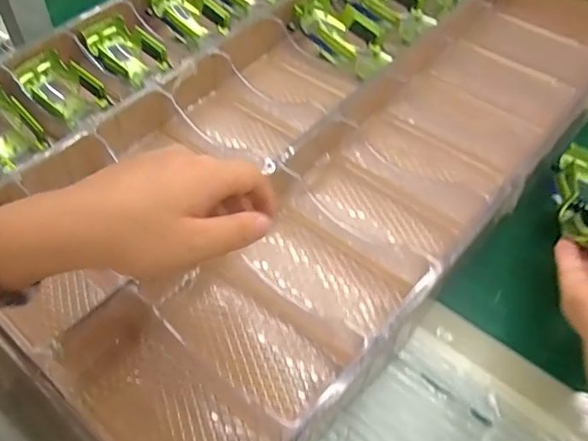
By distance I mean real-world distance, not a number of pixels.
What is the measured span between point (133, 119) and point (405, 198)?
26.1 cm

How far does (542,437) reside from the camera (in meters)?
0.34

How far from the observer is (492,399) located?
353 mm

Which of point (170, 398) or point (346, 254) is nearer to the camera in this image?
point (170, 398)

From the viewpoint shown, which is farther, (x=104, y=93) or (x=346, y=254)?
(x=104, y=93)

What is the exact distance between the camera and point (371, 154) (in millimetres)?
481

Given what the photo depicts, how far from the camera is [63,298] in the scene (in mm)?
355

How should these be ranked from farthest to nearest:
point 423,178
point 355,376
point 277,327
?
point 423,178 → point 277,327 → point 355,376

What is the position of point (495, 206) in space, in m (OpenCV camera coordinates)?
(0.146, -0.008, 0.398)

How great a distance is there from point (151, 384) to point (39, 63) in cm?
36.3

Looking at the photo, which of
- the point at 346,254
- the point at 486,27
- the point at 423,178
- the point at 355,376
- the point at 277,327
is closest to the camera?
the point at 355,376

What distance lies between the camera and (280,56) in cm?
56.1

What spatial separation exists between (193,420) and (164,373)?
0.04 metres

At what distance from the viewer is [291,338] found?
0.35 m

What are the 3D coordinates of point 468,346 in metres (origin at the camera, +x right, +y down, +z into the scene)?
(0.124, 0.094, 0.378)

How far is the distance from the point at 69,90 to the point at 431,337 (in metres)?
0.42

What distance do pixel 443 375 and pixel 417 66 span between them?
0.31 meters

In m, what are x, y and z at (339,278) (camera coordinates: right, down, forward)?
(0.034, 0.047, 0.393)

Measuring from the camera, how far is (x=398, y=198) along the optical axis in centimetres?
45.2

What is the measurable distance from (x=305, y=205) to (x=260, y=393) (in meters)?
0.17

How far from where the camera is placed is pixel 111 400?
316mm

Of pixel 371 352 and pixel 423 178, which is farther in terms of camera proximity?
pixel 423 178

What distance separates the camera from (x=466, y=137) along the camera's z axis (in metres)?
0.51
